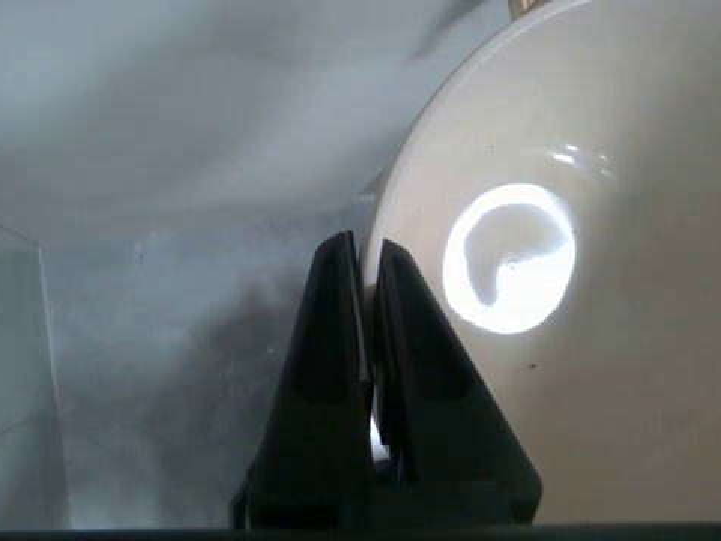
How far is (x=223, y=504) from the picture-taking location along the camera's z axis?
720 mm

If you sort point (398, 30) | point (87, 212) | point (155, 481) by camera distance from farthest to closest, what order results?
point (155, 481) → point (87, 212) → point (398, 30)

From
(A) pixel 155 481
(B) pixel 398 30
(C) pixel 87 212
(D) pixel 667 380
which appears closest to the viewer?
(D) pixel 667 380

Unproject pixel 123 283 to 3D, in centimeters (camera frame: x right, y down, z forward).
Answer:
(-34.8, 1.9, 69.6)

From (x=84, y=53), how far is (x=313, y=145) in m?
0.21

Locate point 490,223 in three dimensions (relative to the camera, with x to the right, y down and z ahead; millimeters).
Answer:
(44, -16, 173)

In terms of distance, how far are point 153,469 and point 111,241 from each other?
0.34 metres

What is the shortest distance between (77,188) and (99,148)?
0.307ft

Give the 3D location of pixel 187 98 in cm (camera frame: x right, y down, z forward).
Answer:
(-10.8, -10.7, 29.8)

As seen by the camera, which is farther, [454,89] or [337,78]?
[337,78]

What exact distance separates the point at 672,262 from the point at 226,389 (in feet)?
2.17

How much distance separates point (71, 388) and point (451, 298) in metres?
0.68

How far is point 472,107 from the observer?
0.14 meters

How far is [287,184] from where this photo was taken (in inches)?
20.28

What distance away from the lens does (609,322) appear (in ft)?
0.60

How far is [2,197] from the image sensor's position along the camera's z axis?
1.291ft

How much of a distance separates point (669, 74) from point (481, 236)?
0.07m

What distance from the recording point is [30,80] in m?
0.24

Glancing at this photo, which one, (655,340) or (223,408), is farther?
(223,408)

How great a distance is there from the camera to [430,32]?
28.9cm

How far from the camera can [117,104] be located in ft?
0.94

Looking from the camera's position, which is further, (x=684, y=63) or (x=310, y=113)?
(x=310, y=113)

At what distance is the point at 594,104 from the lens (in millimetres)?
153
